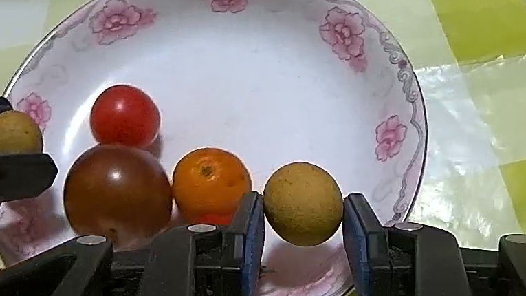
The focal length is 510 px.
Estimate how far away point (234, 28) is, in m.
0.246
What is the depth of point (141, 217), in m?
0.163
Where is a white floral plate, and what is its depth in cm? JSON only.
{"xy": [260, 64], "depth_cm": 23.6}
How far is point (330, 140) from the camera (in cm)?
21.0
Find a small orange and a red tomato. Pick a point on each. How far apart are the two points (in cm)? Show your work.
Small orange: pixel (210, 182), depth ≈ 17.6 cm
Red tomato: pixel (122, 113), depth ≈ 19.3 cm
Difference in the image plane ≈ 4.5 cm
Depth difference = 19.3 - 17.6 = 1.7 cm
Distance = √(difference in the image plane² + depth difference²) = √(4.5² + 1.7²) = 4.8 cm
